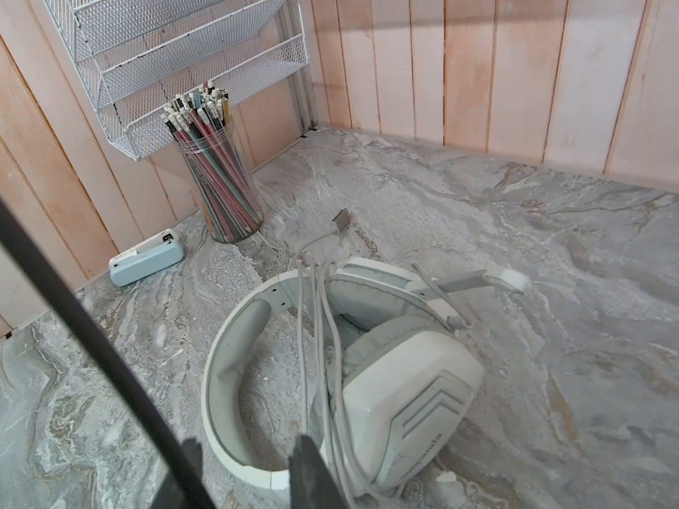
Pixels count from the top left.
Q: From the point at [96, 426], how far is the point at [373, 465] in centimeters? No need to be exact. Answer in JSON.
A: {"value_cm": 28}
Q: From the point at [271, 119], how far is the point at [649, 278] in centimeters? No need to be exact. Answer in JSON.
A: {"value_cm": 59}
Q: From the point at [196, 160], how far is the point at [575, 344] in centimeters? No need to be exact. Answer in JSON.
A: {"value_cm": 41}
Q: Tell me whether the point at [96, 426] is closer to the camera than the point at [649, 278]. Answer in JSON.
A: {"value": true}
